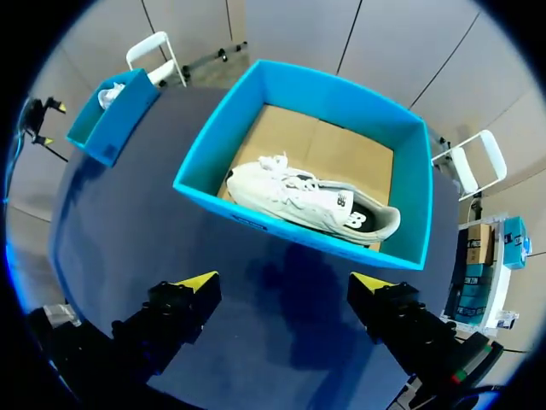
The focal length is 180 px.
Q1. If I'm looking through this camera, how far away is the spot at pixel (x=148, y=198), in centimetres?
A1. 33.8

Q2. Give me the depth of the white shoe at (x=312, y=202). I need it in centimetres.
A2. 24.5

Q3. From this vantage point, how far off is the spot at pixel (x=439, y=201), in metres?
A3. 0.375

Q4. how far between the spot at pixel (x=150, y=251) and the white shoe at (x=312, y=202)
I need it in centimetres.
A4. 36.0

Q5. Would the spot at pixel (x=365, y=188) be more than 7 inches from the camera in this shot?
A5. Yes

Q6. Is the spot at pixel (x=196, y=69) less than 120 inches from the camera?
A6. Yes

